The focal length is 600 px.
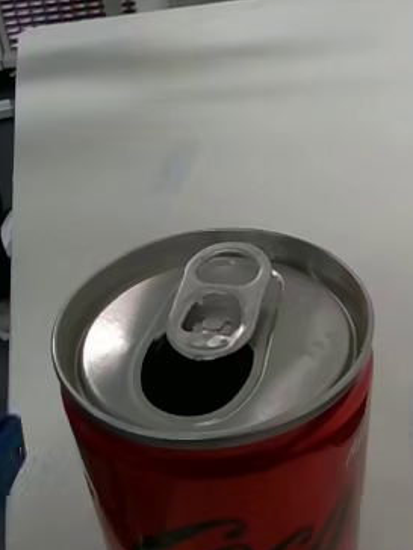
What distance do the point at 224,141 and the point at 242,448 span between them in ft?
1.19

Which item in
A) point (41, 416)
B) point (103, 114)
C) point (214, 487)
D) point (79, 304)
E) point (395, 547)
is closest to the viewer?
point (214, 487)

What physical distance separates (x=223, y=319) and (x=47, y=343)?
6.76 inches

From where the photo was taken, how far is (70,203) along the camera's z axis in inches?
14.20

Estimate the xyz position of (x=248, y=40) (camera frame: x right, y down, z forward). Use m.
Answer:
(0.047, -0.261, 0.651)

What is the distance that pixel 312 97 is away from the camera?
483 mm

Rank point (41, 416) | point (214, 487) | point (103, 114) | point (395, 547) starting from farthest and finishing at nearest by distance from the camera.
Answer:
point (103, 114) → point (41, 416) → point (395, 547) → point (214, 487)

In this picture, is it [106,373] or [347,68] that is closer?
[106,373]

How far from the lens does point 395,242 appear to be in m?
0.29

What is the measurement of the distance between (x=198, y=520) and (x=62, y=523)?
112mm

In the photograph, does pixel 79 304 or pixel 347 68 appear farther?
pixel 347 68

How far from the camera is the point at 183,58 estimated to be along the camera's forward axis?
610 mm

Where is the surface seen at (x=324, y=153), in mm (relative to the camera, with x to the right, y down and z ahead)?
(78, -81, 390)

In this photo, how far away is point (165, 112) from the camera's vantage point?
1.570 ft

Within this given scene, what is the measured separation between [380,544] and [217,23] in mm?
689

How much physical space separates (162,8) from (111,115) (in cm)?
276.7

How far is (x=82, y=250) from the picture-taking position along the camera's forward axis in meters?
0.31

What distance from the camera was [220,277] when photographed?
106 mm

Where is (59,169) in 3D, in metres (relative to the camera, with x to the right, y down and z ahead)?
(-0.098, -0.071, 0.403)

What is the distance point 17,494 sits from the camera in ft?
0.64

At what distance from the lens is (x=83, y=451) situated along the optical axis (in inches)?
3.64

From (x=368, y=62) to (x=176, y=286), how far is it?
1.689ft

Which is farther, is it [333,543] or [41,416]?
[41,416]
